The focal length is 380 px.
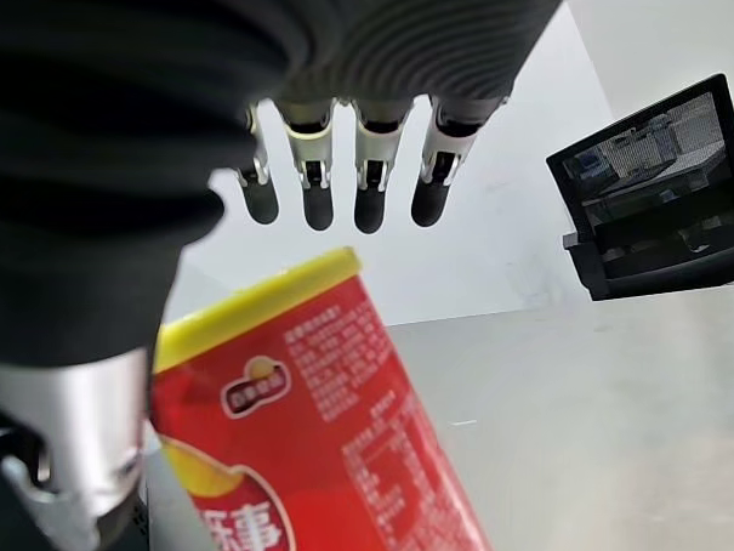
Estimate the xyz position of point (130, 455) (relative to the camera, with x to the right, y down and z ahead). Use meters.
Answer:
(-0.043, 0.033, 0.066)

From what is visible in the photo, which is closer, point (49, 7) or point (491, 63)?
point (49, 7)

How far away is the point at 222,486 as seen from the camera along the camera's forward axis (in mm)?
86

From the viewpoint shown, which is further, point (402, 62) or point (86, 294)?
point (402, 62)

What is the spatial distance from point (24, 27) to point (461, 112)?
10.4 cm

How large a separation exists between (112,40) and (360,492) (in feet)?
0.323

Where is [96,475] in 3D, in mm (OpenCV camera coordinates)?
(-47, 34, 62)

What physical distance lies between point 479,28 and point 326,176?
0.367 ft

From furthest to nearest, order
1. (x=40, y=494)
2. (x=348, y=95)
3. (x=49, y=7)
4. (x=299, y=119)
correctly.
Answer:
(x=299, y=119) > (x=348, y=95) > (x=40, y=494) > (x=49, y=7)

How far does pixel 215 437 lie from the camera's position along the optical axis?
85 mm

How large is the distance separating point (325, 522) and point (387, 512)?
0.016 metres

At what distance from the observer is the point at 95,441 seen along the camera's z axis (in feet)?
0.197

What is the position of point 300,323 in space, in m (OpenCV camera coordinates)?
(-0.016, 0.012, 0.093)

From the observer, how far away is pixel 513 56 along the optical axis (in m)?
0.079

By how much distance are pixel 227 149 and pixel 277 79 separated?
1.2 cm

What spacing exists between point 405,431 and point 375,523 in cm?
2.3

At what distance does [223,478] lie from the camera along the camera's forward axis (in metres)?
0.086

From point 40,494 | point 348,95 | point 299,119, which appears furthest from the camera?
point 299,119

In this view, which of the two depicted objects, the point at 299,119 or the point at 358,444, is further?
the point at 299,119

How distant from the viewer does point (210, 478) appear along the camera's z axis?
0.280ft

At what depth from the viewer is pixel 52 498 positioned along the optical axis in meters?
0.061

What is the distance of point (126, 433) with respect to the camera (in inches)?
2.51

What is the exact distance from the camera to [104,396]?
0.058 meters
